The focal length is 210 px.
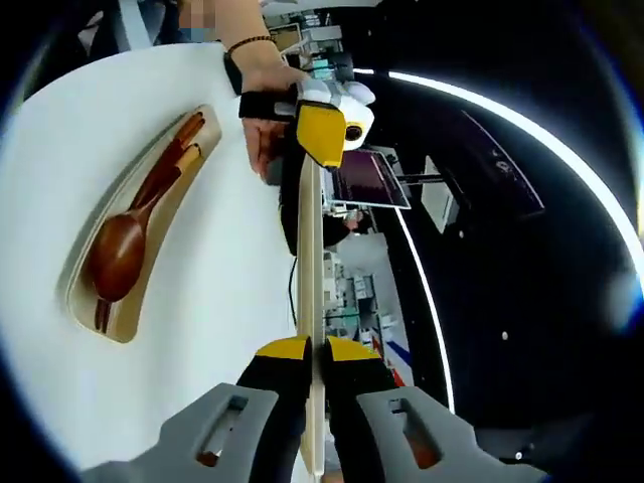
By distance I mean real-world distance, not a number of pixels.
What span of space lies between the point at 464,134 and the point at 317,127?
3.08 meters

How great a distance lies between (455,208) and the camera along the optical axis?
2.62 m

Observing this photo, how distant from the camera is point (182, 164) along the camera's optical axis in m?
0.16

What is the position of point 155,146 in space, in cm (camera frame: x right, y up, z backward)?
(-14.1, 8.3, -12.9)

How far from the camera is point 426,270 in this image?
374.9cm

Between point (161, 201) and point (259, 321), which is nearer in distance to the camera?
point (161, 201)

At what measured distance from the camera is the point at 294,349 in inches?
3.43

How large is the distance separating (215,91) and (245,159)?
0.14m

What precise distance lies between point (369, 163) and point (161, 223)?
71.4 cm

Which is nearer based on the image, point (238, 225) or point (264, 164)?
point (264, 164)

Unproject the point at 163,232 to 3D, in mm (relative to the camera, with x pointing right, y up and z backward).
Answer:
(-125, 7, -137)

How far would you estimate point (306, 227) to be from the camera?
0.422ft

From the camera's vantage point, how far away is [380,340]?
180.64 inches

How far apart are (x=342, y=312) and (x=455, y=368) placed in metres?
2.57

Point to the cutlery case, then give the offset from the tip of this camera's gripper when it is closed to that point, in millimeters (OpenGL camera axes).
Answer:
[152,216], offset (-143, 75, -1)

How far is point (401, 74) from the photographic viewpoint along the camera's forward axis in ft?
9.65

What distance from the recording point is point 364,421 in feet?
0.14

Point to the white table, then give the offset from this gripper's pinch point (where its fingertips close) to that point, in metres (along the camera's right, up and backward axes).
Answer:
(201, 332), offset (-0.130, -0.036, -0.050)

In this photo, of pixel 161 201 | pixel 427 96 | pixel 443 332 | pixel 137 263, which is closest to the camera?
pixel 137 263
